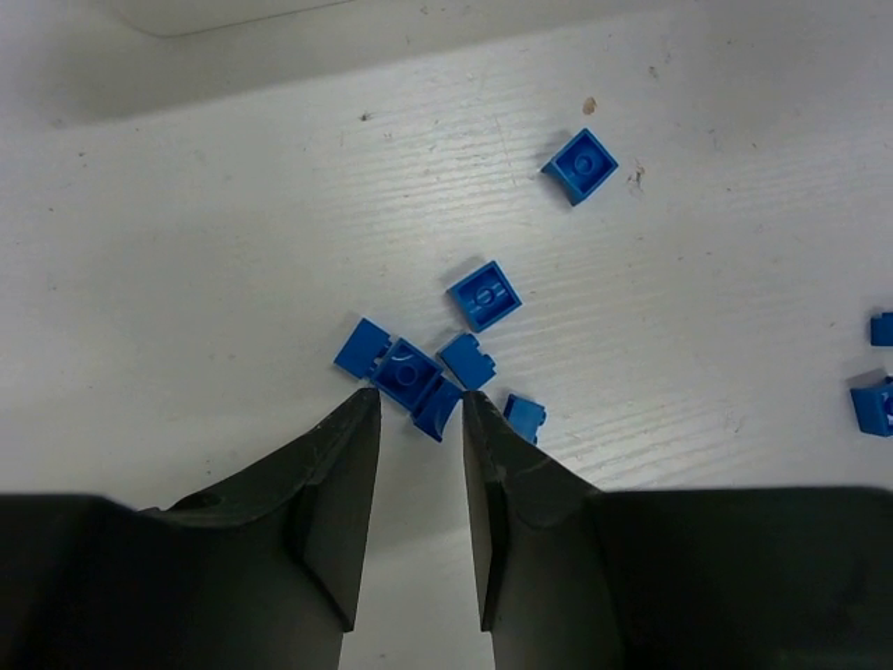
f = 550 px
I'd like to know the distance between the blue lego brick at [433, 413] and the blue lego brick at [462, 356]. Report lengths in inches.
0.7in
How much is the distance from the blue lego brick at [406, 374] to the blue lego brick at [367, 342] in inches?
0.6in
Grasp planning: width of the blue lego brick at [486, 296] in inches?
0.7in
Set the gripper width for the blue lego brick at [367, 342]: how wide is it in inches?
0.4in
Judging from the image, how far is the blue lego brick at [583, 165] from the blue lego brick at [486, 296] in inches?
2.0in
